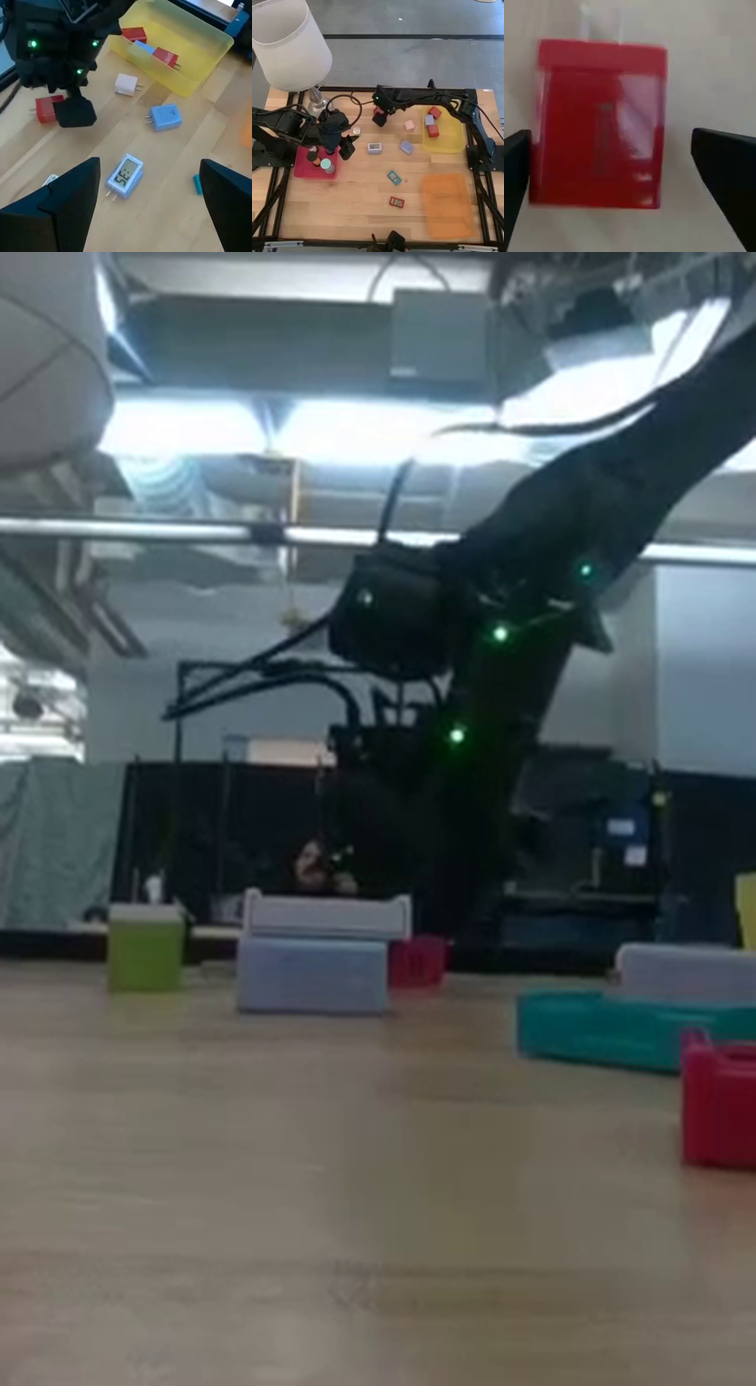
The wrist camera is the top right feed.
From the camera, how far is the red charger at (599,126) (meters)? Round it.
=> 0.09
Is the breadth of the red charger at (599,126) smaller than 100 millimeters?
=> Yes
